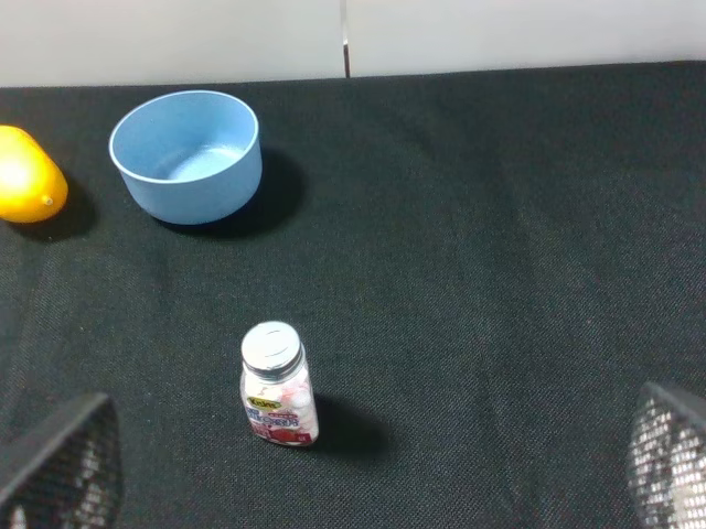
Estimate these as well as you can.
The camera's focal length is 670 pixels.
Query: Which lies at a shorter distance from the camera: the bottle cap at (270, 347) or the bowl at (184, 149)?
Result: Between the bowl at (184, 149) and the bottle cap at (270, 347), the nearer to the camera turns out to be the bottle cap.
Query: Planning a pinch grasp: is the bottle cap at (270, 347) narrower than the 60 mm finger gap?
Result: yes
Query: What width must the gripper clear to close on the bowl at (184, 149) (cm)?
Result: The width of the bowl at (184, 149) is 10.5 cm.
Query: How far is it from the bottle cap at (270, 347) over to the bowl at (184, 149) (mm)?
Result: The segment joining the bottle cap at (270, 347) and the bowl at (184, 149) has a length of 270 mm.
